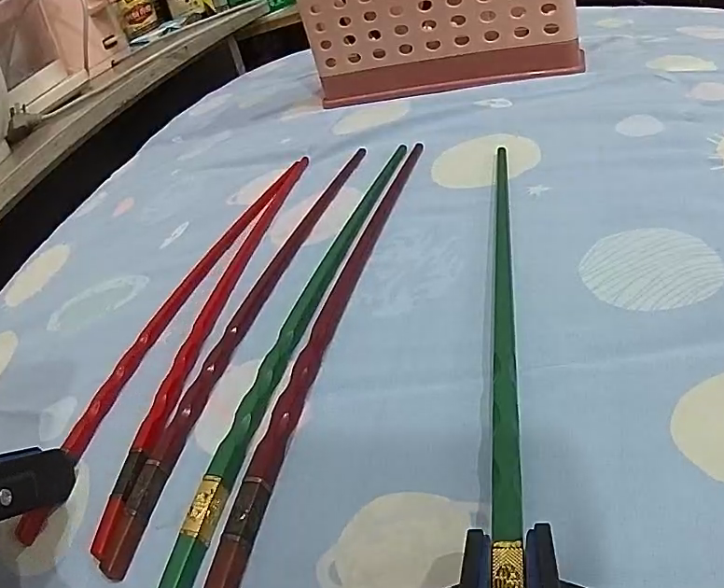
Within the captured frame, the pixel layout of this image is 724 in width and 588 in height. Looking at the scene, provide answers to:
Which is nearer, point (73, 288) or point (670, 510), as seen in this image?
point (670, 510)

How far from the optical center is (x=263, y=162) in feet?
1.163

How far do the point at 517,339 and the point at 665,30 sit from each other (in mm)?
383

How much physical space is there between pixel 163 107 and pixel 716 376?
665mm

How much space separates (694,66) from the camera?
314 millimetres

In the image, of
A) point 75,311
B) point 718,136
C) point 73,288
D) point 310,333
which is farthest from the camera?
point 73,288

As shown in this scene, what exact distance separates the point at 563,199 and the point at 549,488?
0.438 ft

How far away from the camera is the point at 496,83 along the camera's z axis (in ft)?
1.142

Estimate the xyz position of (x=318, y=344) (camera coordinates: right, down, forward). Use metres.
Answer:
(-0.015, 0.016, 0.193)

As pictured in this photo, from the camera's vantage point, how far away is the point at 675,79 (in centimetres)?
30.0

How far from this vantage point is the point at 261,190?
32.1cm

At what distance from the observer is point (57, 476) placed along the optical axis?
18.3cm

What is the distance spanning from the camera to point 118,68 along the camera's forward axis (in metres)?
0.696

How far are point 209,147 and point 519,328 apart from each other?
334 millimetres

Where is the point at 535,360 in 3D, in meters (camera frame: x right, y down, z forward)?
(0.049, 0.019, 0.160)

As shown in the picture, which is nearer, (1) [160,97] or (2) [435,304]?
(2) [435,304]

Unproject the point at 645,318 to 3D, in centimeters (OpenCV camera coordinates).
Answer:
(8.4, 0.6, 15.8)

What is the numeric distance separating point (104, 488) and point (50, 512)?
29 millimetres

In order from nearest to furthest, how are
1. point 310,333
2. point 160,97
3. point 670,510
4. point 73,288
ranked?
point 670,510 < point 310,333 < point 73,288 < point 160,97

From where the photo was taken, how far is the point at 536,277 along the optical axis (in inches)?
7.42

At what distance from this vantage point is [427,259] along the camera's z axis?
0.216 m

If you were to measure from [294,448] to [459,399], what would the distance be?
1.98 inches
